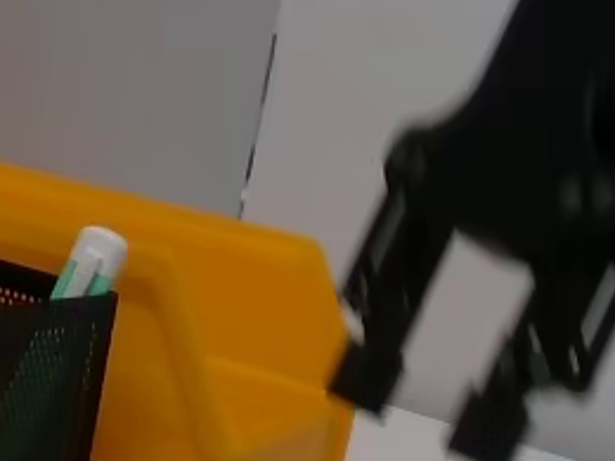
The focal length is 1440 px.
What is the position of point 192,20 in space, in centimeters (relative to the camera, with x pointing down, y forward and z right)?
(-12.1, 83.6, -6.6)

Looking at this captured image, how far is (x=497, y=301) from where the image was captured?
2.962 ft

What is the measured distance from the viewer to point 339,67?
922mm

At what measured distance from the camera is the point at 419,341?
0.919m

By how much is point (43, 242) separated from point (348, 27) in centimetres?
45.9

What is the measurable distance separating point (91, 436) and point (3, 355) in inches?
2.50

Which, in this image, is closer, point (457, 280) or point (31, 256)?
point (31, 256)

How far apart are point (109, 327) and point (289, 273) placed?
0.167 metres

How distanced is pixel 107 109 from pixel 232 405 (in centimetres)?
23.7

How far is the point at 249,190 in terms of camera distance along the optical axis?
944 mm

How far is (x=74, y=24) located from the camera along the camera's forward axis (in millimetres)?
734

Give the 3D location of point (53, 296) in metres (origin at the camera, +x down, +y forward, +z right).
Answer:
(0.021, 0.453, -0.080)

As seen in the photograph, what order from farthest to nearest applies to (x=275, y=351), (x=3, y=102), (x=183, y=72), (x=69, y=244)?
(x=183, y=72)
(x=3, y=102)
(x=275, y=351)
(x=69, y=244)

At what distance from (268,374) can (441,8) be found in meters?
0.365

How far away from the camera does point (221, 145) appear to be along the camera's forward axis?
903 millimetres

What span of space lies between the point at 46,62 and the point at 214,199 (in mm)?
217

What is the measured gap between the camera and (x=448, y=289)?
2.992ft

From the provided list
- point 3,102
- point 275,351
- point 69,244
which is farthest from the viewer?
point 3,102

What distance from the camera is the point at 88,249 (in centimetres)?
44.2

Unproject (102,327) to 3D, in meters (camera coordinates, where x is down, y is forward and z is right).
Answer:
(0.030, 0.443, -0.063)

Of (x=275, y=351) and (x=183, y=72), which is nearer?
(x=275, y=351)

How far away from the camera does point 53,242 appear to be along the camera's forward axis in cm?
49.4
